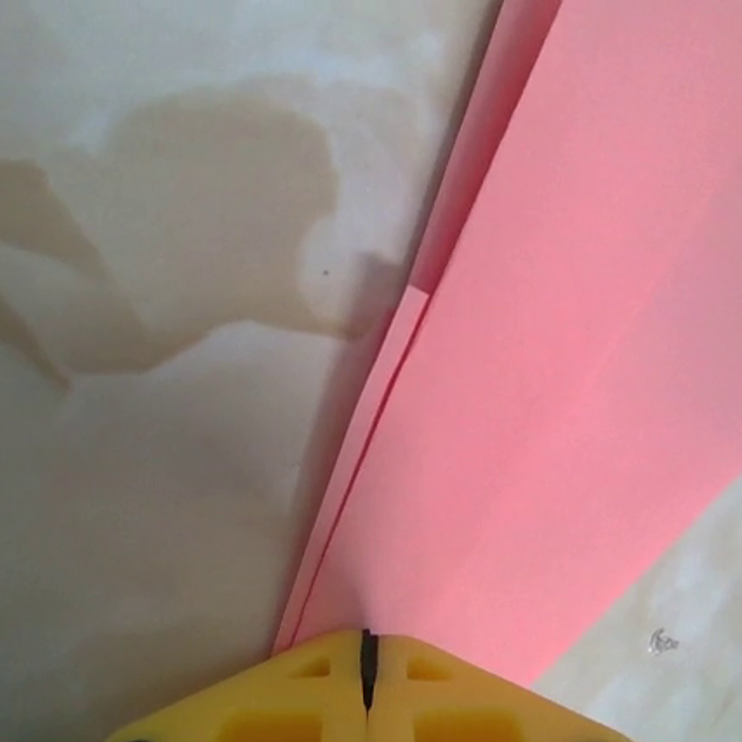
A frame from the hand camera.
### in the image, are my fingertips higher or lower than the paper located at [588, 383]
The fingertips are lower in the image.

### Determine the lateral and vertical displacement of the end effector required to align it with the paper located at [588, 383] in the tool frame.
It's 3.5 cm to the right and 2.9 cm up in the gripper's frame.

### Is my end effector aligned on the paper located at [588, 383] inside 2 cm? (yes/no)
No

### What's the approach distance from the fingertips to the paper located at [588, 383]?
3.2 cm or so.

